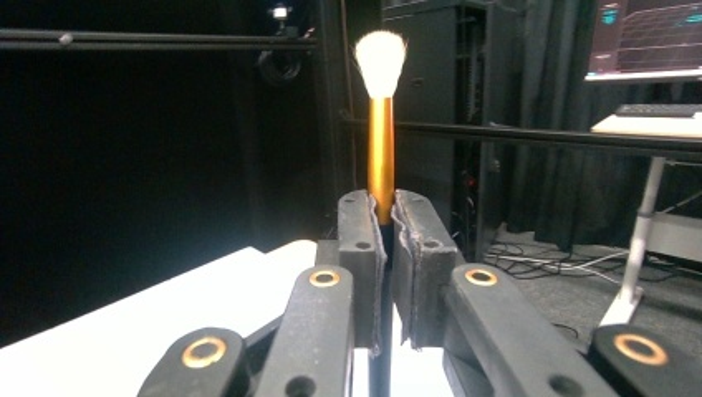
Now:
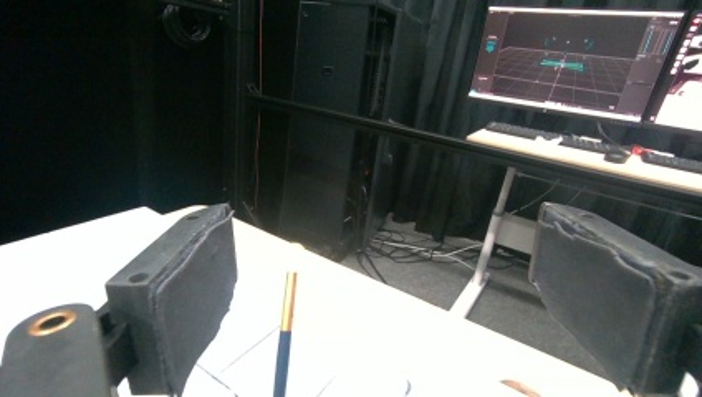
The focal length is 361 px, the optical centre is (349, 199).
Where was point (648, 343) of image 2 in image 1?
on the gripper
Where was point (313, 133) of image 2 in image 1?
[409, 149]
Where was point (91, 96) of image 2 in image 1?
[207, 145]
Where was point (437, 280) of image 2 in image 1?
[571, 298]
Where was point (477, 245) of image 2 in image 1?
[620, 253]
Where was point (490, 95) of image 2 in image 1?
[616, 74]
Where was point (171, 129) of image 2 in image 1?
[275, 165]
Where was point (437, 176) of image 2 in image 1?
[556, 177]
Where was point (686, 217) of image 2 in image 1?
out of view
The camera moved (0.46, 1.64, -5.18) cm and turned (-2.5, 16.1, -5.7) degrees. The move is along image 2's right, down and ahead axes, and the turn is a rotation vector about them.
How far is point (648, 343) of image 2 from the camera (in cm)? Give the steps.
In image 1: it moves with the camera, so can't triangulate
Depth ≈ 6.4 cm
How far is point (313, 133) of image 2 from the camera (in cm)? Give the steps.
In image 1: (409, 149)
Lens distortion: small
Without the rotation = (409, 149) rotated by (2.5, -16.1, 5.7) degrees = (313, 134)
Disparity in y = 134 - 133 = 1 px, too small to triangulate
Depth ≈ 159.9 cm
